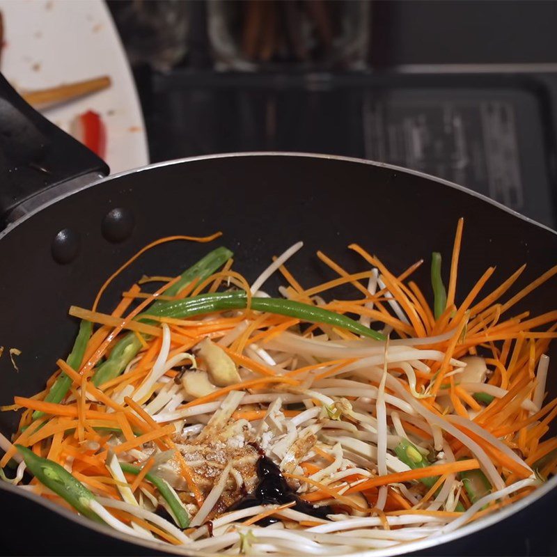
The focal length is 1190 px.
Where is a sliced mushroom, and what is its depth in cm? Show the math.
Position in the image: (218, 364)
Edge pixels: (202, 341), (232, 384)
Size in pixels = √((232 − 202)² + (384 − 341)²) = 52 px
True size ≈ 2.0 cm
Depth = focal length × true size / size in pixels = 1190 × 2.0 / 52 = 45.8 cm
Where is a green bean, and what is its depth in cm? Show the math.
Position in the image: (258, 304)
Edge pixels: (141, 315), (383, 338)
Size in pixels = √((383 − 141)² + (338 − 315)²) = 243 px
True size ≈ 9.5 cm
Depth = focal length × true size / size in pixels = 1190 × 9.5 / 243 = 46.5 cm
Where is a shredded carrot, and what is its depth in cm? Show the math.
Position in the image: (417, 473)
Edge pixels: (346, 491), (478, 462)
Size in pixels = √((478 − 346)² + (491 − 462)²) = 135 px
True size ≈ 4.7 cm
Depth = focal length × true size / size in pixels = 1190 × 4.7 / 135 = 41.4 cm
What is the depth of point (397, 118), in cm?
66.5
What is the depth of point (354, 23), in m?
0.689
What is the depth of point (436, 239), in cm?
47.3
